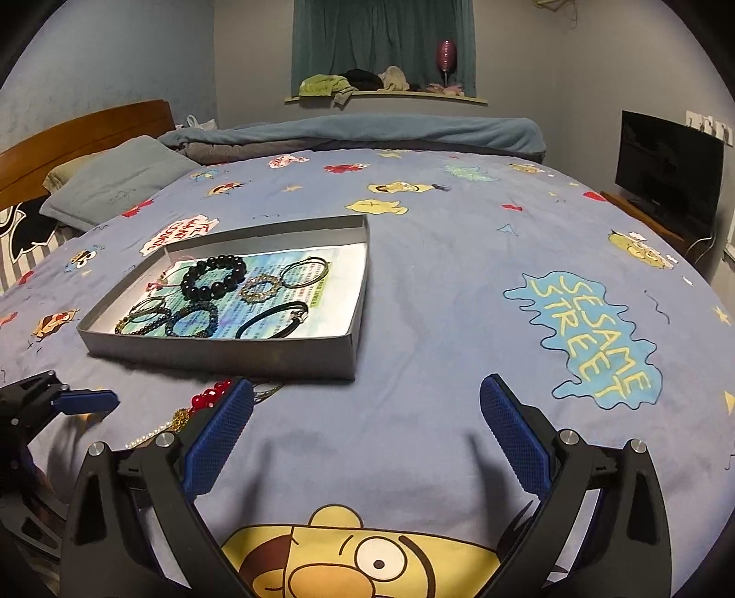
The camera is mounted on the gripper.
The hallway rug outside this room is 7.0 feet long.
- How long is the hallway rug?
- The hallway rug is 7.0 feet long.
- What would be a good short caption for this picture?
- Sorting bracelets on a bed
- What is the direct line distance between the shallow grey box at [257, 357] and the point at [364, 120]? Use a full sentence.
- In the real scene, the shallow grey box at [257, 357] and the point at [364, 120] are separated by 1166 mm, point to point.
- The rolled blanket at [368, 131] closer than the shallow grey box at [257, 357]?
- Nope.
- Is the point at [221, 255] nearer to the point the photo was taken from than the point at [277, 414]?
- Nope.
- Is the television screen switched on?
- No, the screen is dark.
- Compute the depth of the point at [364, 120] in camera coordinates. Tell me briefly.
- The point at [364, 120] is at a depth of 1011 mm.
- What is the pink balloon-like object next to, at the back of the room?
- The green curtain
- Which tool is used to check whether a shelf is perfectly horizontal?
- A spirit level
